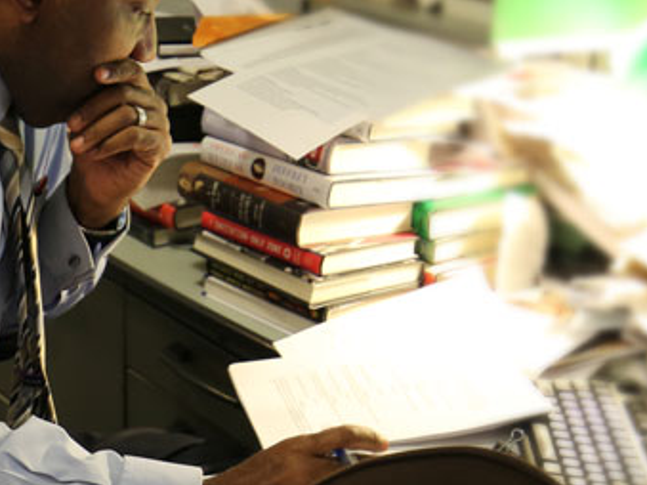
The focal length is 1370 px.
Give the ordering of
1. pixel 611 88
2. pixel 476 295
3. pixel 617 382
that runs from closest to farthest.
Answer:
pixel 617 382, pixel 476 295, pixel 611 88

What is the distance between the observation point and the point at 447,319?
1.33m

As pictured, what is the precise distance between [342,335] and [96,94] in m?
0.34

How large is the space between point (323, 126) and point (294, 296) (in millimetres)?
190

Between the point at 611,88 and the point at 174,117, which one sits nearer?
the point at 174,117

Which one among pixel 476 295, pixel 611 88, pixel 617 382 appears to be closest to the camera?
pixel 617 382

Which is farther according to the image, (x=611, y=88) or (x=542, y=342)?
(x=611, y=88)

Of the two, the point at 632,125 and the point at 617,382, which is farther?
the point at 632,125

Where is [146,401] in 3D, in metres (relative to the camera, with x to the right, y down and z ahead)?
(-0.19, 0.17, 1.49)

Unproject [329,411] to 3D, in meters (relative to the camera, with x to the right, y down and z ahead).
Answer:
(0.00, 0.15, 1.23)

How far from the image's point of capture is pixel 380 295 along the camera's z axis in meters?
1.38

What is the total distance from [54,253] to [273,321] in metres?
0.23

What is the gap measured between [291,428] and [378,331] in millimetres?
161

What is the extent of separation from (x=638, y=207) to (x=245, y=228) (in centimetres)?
38

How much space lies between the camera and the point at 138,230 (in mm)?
1554

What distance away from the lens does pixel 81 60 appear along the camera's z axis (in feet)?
3.74

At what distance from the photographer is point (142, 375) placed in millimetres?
1511

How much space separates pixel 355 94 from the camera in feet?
4.39

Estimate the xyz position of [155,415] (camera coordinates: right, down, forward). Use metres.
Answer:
(-0.18, 0.19, 1.48)

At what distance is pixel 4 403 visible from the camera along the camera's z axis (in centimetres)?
128

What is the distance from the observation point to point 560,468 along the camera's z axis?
1.05 meters

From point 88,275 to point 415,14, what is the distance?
1415 millimetres

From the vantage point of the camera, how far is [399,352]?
1294 mm
